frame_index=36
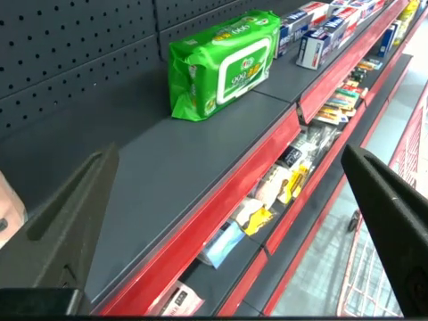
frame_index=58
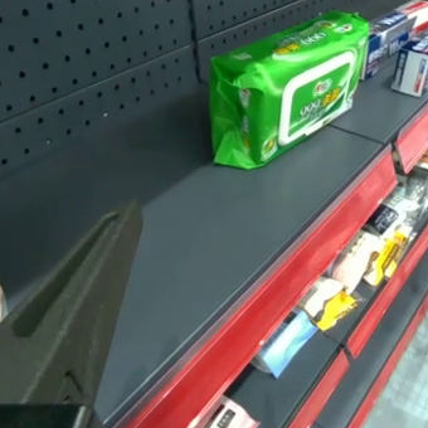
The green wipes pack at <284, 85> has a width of 108 mm.
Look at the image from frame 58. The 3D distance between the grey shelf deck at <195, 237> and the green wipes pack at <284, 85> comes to 163 mm.
